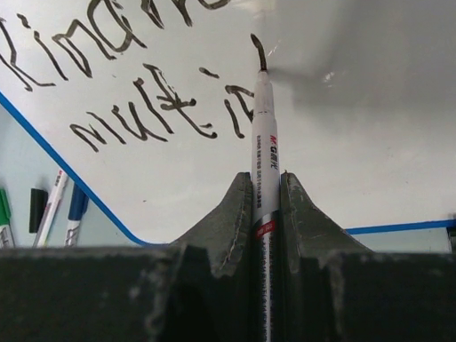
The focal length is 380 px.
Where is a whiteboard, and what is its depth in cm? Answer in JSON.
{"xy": [449, 34], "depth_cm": 14.5}
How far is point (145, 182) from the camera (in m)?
0.235
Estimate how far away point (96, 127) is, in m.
0.209
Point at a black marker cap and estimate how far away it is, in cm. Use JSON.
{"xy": [38, 200], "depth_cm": 35.9}
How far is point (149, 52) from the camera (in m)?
0.172
